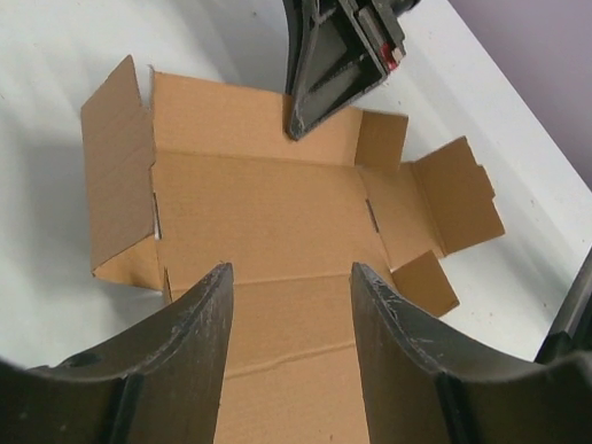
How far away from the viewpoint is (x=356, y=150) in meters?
0.360

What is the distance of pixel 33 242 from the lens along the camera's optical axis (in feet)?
0.715

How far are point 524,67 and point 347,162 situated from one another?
1.680ft

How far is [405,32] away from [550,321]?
1.226 ft

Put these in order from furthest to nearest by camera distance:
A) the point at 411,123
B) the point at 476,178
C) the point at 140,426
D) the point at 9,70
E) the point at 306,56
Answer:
the point at 411,123
the point at 476,178
the point at 306,56
the point at 9,70
the point at 140,426

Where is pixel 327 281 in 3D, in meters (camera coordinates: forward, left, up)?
(0.297, -0.021, -0.040)

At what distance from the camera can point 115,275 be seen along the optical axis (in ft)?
0.714

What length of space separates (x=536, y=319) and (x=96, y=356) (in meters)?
0.448

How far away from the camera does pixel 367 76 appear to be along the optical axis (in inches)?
12.32

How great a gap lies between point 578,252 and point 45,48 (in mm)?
593

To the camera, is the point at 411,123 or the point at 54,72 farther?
the point at 411,123

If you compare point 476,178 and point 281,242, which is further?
point 476,178

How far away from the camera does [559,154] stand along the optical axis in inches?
25.90

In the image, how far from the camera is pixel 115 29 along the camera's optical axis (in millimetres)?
303

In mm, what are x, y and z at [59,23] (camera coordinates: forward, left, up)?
(280, 152, 128)

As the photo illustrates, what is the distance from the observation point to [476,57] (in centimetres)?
64.6

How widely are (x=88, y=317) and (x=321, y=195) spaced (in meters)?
0.178

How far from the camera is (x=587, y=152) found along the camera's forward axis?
2.273 ft

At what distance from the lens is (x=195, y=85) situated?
0.898 ft

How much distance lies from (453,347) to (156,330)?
0.188 ft

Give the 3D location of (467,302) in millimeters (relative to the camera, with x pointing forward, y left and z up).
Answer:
(383, -148, -69)

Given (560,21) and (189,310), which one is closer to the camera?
(189,310)

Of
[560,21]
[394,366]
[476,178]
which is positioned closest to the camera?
[394,366]
